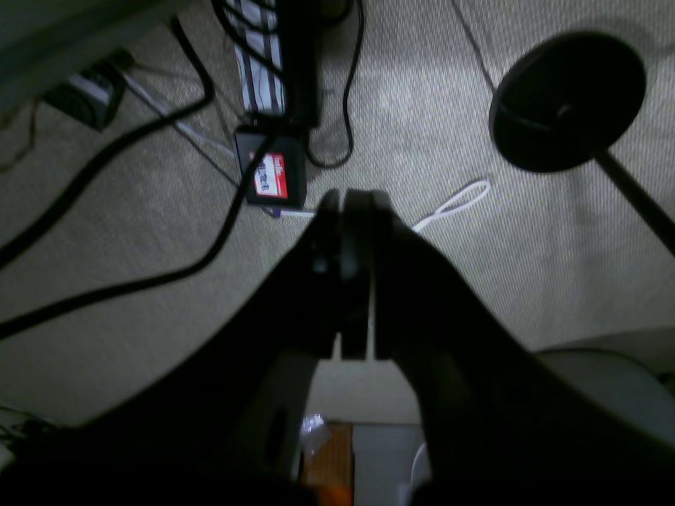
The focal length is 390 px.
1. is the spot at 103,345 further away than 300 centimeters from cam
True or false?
false
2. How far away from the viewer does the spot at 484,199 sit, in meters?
0.711 meters
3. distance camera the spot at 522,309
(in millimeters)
938 millimeters
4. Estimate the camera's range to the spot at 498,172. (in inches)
26.2 inches
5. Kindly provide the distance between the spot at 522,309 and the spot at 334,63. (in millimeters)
731 millimeters
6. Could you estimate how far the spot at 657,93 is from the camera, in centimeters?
54.8 centimeters
